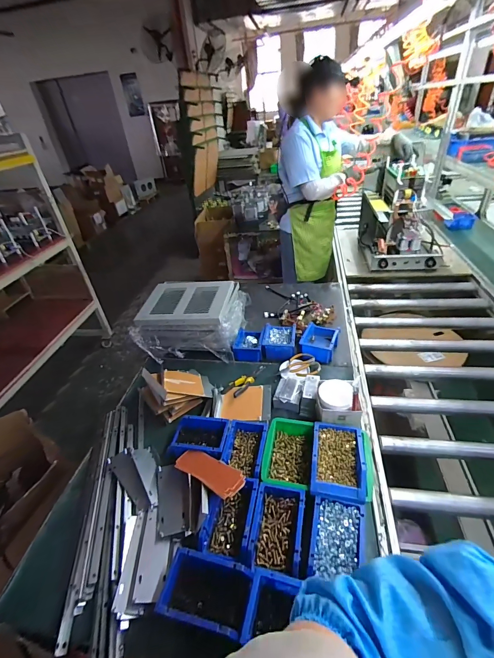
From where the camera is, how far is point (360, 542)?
59.2 centimetres

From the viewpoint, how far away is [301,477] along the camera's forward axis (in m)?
0.732

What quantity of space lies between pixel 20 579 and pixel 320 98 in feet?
6.333

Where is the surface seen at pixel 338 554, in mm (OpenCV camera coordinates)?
(175, 432, 593)

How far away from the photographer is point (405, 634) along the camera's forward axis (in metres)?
0.256

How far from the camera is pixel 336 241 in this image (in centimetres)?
187.8

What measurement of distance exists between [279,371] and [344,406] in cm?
27.9

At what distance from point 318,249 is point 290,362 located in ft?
3.028

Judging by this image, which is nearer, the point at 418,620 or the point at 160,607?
the point at 418,620

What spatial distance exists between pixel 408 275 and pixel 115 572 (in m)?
1.559

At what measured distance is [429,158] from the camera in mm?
2023

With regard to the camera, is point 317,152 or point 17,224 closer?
point 317,152

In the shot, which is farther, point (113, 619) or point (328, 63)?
point (328, 63)

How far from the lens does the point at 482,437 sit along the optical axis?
1591mm

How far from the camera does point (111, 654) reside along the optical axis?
0.534 metres

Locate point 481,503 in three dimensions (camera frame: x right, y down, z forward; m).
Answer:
(0.540, 0.403, 0.712)

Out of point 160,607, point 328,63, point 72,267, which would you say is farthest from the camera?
point 72,267

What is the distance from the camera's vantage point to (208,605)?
1.858ft

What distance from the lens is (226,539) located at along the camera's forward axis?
65.4cm

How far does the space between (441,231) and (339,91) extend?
3.223 ft

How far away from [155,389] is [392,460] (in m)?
1.177

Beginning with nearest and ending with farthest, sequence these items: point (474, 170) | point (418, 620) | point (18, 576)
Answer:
1. point (418, 620)
2. point (18, 576)
3. point (474, 170)

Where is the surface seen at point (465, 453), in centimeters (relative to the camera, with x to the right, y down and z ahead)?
(58.3, 33.1, 82.4)
